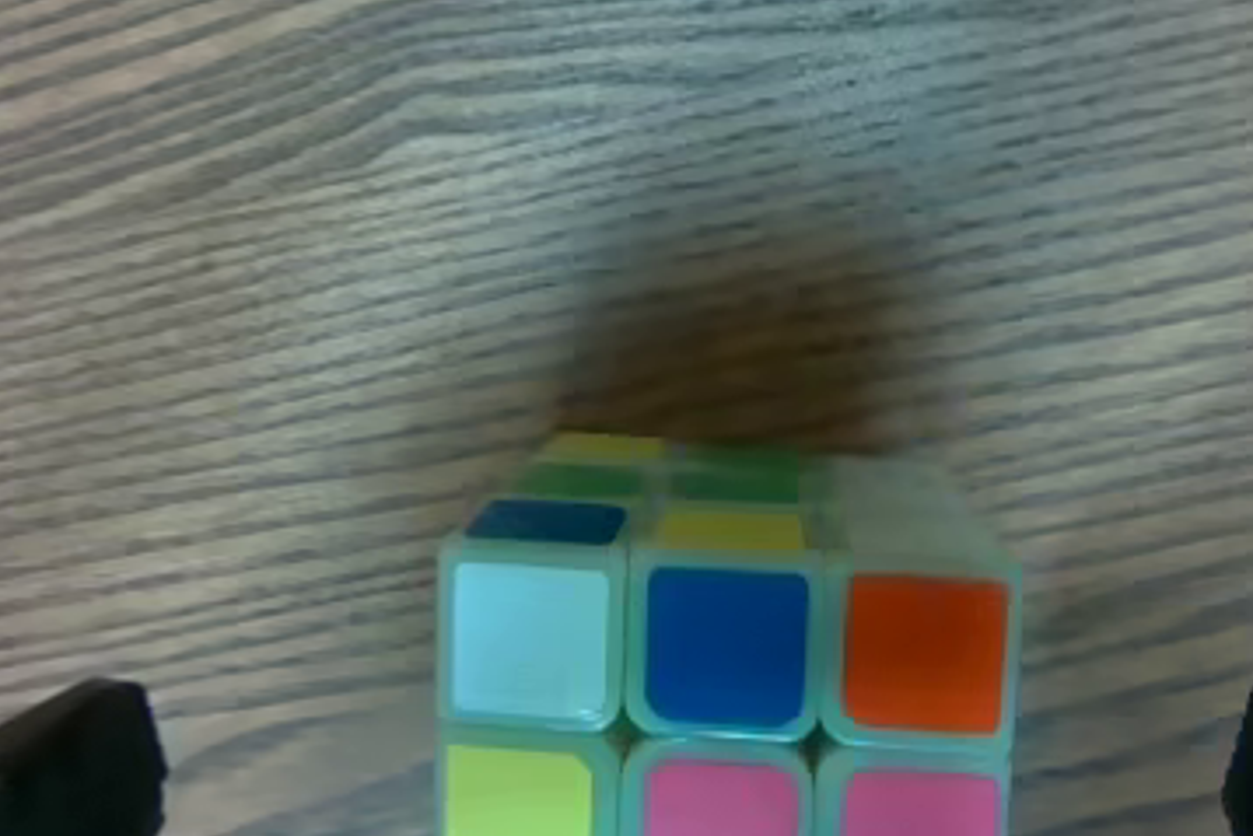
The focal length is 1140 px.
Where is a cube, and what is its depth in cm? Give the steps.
Pixel: (526, 781)
Edge pixels: (442, 820), (614, 820)
Apparent size = 614 - 442 = 172 px
Physical size ≈ 1.7 cm
Distance from the camera = focal length · physical size / apparent size = 1140 · 1.7 / 172 = 11.3 cm
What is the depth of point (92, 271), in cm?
17.2
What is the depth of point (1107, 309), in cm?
15.9
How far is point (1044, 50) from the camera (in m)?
0.16
